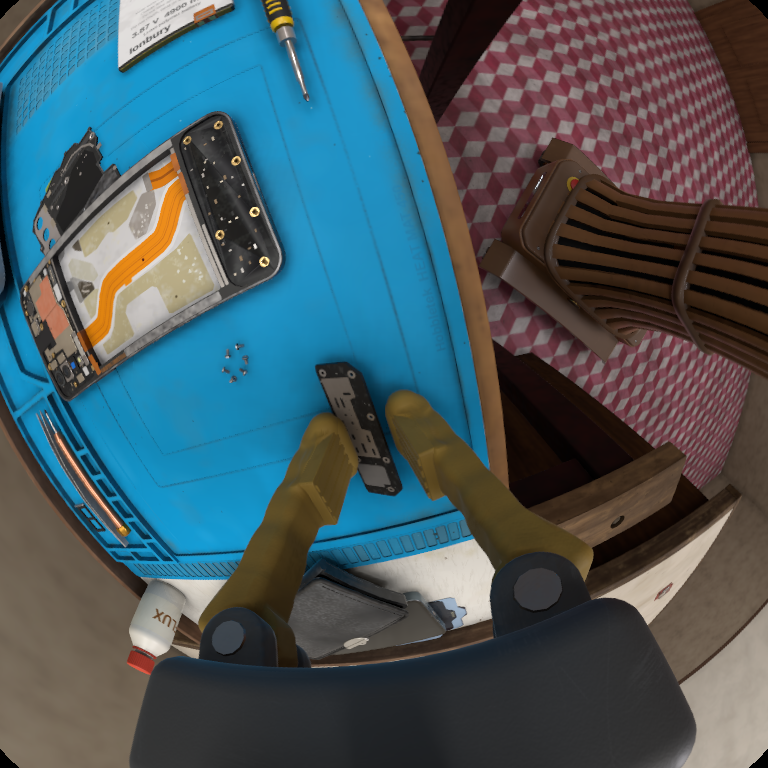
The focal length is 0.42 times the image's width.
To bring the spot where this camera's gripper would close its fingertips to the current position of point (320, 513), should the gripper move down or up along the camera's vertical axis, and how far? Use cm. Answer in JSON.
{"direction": "down", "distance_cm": 2.4}

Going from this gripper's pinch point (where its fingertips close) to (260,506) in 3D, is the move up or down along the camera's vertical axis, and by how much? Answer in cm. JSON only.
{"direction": "down", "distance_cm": 4.5}

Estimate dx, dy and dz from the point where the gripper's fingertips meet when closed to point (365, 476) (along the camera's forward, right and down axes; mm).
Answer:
(9, -3, 23)

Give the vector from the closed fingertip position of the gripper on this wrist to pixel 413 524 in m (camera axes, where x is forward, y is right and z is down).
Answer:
(0.026, 0.021, 0.056)

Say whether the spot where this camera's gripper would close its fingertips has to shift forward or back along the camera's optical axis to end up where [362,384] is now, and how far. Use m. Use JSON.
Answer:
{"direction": "back", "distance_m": 0.018}

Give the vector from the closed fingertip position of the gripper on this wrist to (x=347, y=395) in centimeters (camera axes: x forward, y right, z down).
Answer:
(-1.2, -0.8, -1.6)

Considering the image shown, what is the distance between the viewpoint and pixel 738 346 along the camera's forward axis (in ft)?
0.88

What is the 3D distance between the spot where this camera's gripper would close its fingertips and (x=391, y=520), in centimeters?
6.0

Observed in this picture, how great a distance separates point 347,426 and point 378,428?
15mm

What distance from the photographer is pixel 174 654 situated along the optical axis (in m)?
0.28

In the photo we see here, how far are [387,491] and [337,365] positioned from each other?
6.5 centimetres

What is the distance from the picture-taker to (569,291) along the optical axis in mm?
658

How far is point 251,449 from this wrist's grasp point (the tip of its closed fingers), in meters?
0.06

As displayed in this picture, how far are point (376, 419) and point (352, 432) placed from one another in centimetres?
1.6

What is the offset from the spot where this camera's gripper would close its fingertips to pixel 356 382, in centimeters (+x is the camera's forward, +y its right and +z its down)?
(-1.8, -0.4, -2.1)

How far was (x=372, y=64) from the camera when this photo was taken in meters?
0.07

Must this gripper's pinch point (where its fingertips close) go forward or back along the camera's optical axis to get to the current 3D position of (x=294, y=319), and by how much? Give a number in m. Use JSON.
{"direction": "back", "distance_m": 0.018}

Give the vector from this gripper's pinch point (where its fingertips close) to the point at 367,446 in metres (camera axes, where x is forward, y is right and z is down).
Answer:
(-0.002, -0.001, 0.006)

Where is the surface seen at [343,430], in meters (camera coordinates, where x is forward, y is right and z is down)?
(0.125, -0.016, 0.018)

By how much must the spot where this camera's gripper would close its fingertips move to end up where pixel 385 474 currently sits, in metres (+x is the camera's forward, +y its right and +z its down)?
(0.002, 0.006, 0.020)
